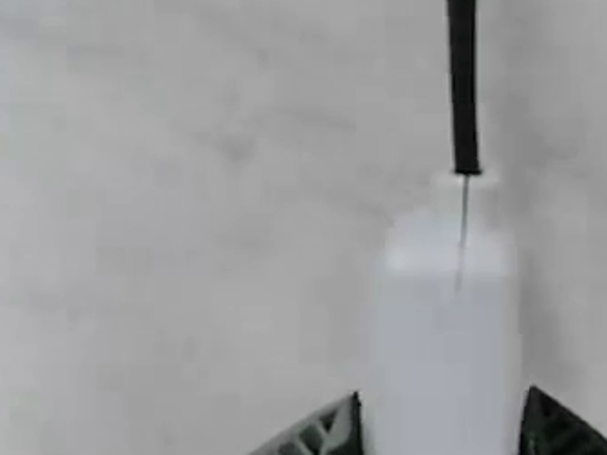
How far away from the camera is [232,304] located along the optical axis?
0.159 metres

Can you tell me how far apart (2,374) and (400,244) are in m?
0.107

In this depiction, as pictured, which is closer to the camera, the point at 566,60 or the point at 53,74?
the point at 566,60

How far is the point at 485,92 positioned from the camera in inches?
5.36

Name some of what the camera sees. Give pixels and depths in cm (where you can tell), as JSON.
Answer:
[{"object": "white table", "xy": [73, 112], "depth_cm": 16.4}, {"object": "black cord", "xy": [461, 8]}]

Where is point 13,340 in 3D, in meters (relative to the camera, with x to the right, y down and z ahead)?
(-0.059, 0.024, 0.178)

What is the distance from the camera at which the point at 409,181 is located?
14.3 centimetres

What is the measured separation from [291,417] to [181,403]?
0.023 m

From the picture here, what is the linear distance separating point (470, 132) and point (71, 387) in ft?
0.323

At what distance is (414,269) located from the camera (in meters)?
0.108

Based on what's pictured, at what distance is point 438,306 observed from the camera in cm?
10.8

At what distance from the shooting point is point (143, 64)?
15.7 cm

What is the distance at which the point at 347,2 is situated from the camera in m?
0.142

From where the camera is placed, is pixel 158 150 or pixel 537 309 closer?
pixel 537 309

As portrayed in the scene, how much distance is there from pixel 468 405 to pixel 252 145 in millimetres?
66

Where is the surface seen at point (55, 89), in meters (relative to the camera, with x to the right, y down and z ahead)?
(-0.046, -0.026, 0.164)

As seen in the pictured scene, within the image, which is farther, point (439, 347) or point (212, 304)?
point (212, 304)

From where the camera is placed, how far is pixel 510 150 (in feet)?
0.446
